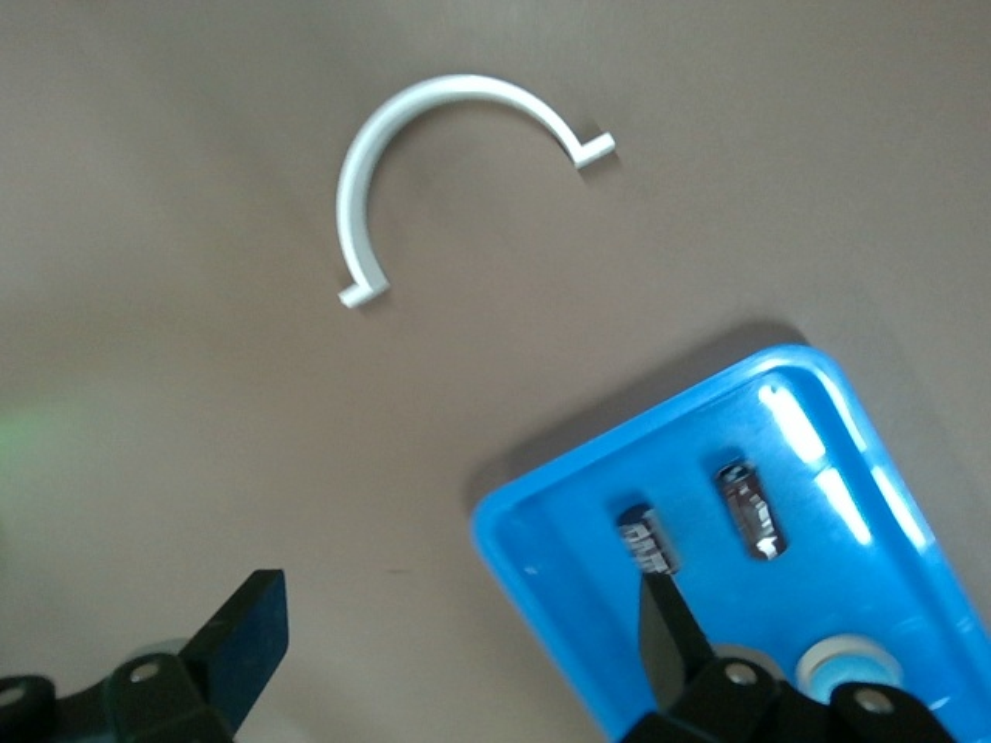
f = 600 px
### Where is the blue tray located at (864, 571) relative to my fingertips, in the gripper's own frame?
26.5 cm right / 9.5 cm down / 24.5 cm forward

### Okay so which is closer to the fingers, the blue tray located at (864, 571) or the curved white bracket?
the curved white bracket

